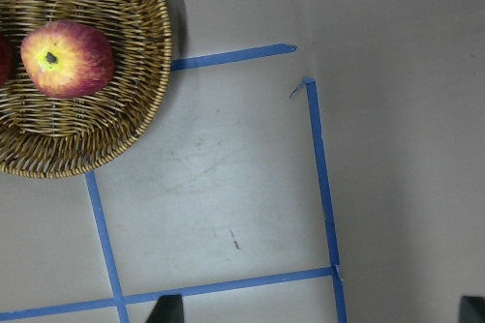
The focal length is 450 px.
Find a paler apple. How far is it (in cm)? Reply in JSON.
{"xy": [66, 54], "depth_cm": 37.3}
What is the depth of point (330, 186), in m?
0.468
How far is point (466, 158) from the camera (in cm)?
46.2
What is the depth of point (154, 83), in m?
0.422
